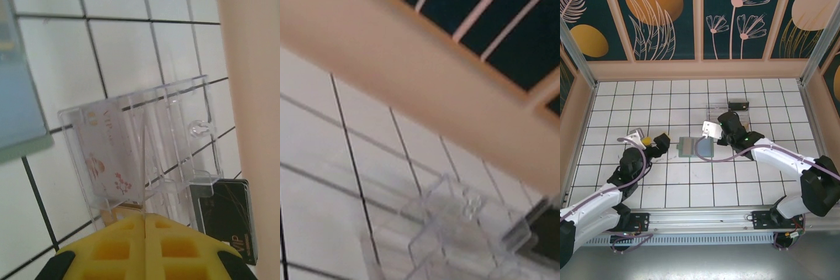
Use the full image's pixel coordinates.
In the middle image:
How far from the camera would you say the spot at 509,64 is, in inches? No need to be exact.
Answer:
About 28 inches.
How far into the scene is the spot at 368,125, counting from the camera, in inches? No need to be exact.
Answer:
Close to 23 inches.
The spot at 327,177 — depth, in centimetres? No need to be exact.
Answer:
Approximately 43 centimetres.
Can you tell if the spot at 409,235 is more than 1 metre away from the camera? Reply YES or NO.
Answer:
NO
